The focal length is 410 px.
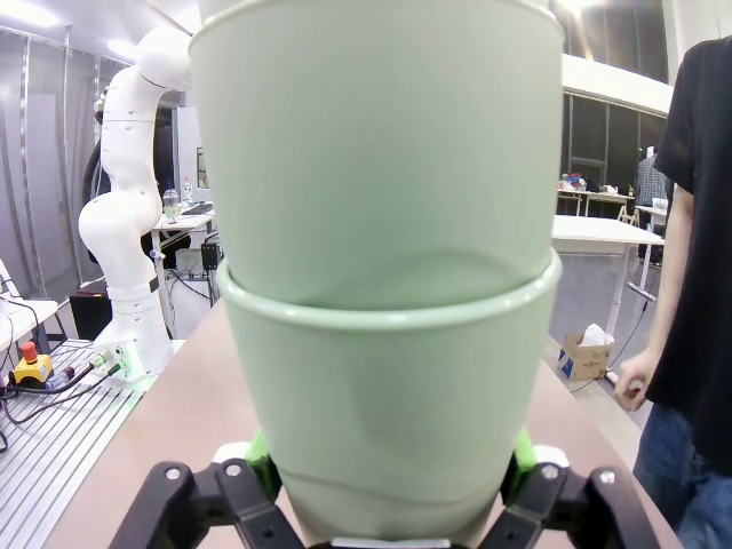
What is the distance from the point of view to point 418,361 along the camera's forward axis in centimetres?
6.7

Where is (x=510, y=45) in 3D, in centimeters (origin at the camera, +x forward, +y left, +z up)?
(5.2, -2.2, 3.7)

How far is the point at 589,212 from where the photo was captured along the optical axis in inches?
224.18

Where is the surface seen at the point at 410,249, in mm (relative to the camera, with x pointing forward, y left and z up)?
(62, -7, 6)

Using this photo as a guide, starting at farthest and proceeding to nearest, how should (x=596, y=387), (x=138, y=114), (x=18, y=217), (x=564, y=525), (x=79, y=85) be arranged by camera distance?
(x=79, y=85) > (x=18, y=217) > (x=596, y=387) > (x=138, y=114) > (x=564, y=525)

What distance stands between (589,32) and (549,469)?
6.56 metres

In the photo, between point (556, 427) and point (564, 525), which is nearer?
point (564, 525)

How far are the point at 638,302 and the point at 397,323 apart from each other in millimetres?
4324

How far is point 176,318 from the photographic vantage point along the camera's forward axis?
2.40 metres

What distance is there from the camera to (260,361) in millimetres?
78

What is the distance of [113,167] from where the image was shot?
0.69m

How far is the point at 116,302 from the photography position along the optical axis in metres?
0.75

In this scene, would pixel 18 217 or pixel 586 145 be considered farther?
pixel 586 145

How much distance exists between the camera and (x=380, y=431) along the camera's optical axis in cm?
7.4

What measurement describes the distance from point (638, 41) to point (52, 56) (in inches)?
294.08

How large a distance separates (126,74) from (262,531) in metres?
0.85

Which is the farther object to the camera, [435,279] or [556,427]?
[556,427]

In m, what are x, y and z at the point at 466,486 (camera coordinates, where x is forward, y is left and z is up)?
(0.086, -0.023, -0.046)

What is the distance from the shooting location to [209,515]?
0.09 m

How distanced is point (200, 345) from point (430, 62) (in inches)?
27.31

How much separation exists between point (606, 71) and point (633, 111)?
0.79 metres

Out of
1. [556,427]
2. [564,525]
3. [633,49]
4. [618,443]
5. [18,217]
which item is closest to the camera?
[564,525]

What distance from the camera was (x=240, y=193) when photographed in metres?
0.07
